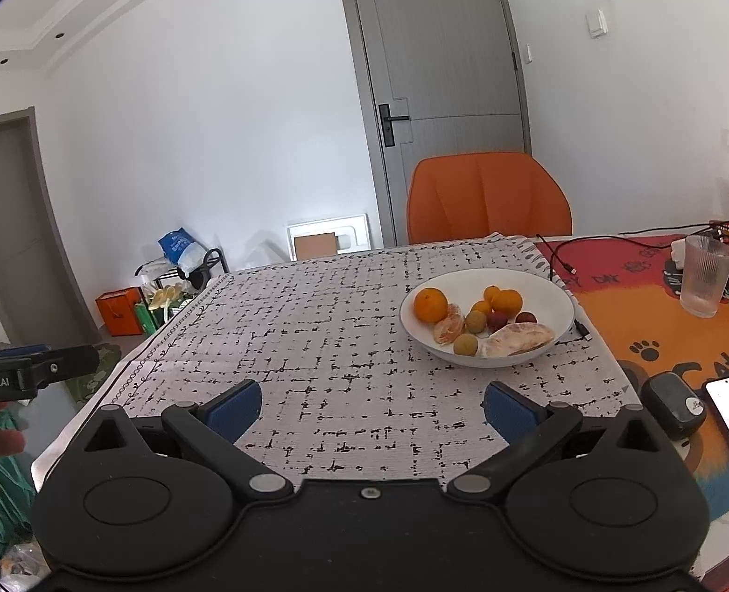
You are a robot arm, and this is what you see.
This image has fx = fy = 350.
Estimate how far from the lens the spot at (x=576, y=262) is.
53.8 cm
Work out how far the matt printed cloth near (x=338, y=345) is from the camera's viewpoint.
43.4 cm
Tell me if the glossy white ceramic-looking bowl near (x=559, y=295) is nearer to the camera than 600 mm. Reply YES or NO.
YES
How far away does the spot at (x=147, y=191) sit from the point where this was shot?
192.9 cm
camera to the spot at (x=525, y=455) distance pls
6.2 cm
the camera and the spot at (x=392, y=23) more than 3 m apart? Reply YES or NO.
NO
